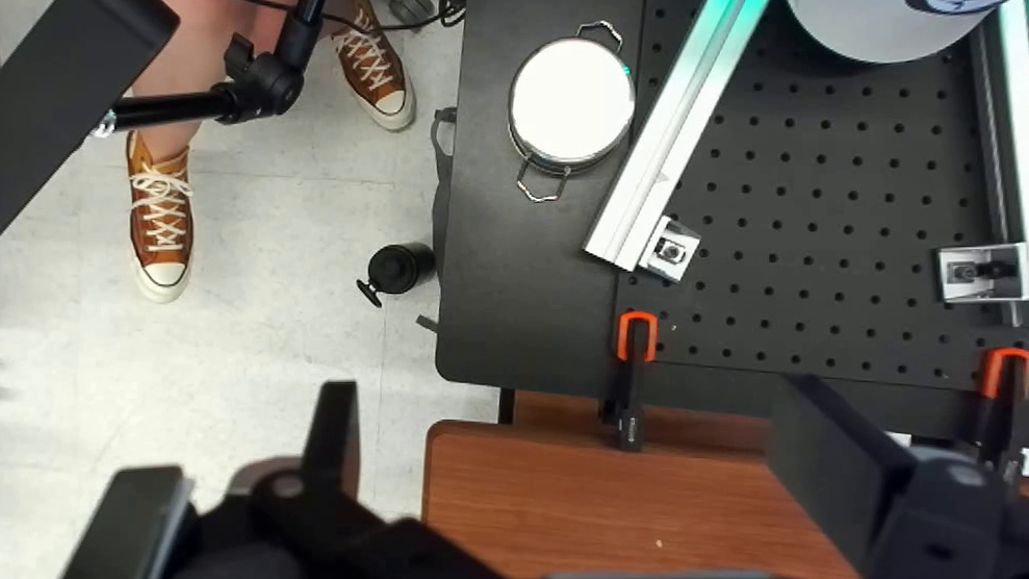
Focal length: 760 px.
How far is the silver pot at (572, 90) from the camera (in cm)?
51.7
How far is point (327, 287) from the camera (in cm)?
150.5
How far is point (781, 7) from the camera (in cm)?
57.0
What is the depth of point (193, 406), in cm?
156.6
